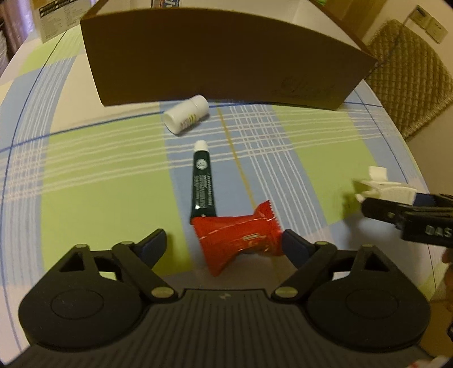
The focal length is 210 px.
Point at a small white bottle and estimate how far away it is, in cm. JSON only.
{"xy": [183, 115], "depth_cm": 20.7}
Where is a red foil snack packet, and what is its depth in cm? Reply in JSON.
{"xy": [222, 237], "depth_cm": 16.6}
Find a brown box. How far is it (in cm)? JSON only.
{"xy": [151, 54], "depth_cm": 16.8}
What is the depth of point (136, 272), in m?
0.071
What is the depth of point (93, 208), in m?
0.170
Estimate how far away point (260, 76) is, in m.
0.220
